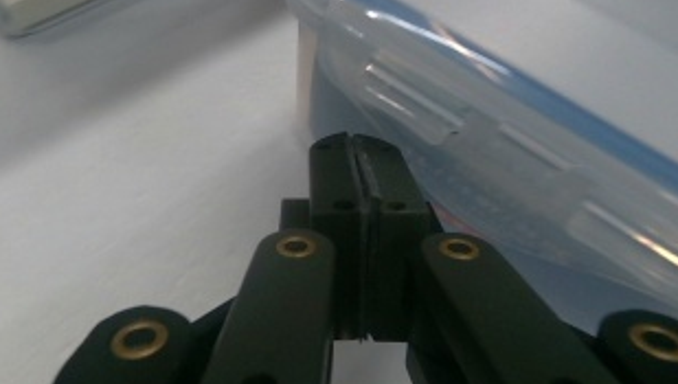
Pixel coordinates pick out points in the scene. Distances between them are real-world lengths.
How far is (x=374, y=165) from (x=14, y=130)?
0.361 ft

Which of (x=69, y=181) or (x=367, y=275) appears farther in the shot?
(x=69, y=181)

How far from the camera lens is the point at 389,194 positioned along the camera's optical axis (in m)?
0.089

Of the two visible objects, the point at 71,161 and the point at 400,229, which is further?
the point at 71,161

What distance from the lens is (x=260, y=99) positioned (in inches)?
5.95

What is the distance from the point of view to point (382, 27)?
9.4cm

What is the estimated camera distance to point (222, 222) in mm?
131

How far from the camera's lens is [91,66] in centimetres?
14.8

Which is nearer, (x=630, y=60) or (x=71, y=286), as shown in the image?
(x=71, y=286)

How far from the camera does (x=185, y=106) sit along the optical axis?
0.146 m

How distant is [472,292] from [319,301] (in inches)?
0.84

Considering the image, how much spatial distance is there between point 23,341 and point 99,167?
0.161 ft

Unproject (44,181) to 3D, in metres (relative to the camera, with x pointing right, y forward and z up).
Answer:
(-0.083, 0.130, 0.003)

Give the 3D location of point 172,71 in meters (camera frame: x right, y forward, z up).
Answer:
(-0.054, 0.151, 0.039)

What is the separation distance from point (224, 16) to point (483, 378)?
0.485ft

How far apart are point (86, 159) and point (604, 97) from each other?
0.172 metres

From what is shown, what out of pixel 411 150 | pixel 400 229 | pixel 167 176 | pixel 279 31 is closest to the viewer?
pixel 400 229

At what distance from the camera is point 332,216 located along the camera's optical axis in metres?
0.084

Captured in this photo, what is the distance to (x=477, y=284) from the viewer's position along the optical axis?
2.73 inches

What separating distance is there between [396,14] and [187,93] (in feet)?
0.266

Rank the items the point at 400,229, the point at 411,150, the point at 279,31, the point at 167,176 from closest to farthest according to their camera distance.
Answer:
the point at 400,229
the point at 411,150
the point at 167,176
the point at 279,31

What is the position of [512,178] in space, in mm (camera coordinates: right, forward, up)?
(37, 104, 3)

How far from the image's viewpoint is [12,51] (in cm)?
14.7
